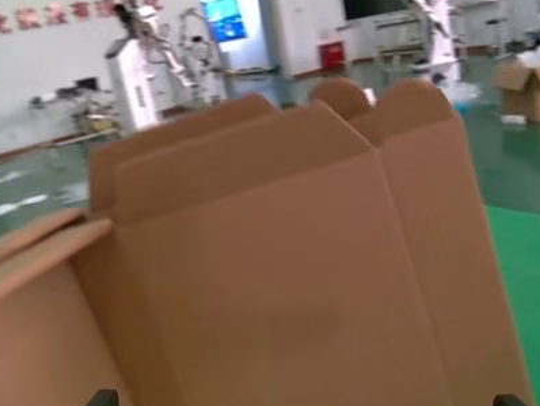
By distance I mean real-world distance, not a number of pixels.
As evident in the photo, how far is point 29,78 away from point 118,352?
21.534 feet

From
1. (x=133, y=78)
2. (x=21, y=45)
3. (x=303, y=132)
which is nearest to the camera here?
(x=303, y=132)

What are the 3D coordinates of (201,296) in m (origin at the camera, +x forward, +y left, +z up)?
(0.363, 0.046, -0.063)

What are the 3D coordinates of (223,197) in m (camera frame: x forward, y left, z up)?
(0.343, 0.030, 0.004)

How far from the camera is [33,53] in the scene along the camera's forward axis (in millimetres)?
6157

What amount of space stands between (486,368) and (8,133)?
262.18 inches

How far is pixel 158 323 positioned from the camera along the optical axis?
373 millimetres

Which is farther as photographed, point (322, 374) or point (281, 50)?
point (281, 50)

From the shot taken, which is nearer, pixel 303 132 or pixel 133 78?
pixel 303 132

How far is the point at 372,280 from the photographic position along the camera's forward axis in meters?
0.349

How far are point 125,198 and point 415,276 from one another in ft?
0.644

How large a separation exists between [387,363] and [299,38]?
7.415 metres

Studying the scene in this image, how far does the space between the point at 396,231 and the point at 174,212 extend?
0.144 metres

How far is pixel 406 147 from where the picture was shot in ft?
1.064

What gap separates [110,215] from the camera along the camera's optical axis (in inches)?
14.21

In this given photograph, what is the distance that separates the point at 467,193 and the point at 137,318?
0.775ft

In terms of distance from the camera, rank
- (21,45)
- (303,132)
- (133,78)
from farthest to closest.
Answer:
1. (21,45)
2. (133,78)
3. (303,132)

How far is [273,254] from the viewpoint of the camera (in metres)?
0.350

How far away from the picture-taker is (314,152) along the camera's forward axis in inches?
13.01

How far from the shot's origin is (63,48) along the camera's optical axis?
628.3 centimetres

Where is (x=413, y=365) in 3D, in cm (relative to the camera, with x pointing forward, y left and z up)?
(36.2, -9.8, -11.1)

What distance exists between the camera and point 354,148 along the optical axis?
32.7 cm

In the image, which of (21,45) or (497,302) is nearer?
(497,302)
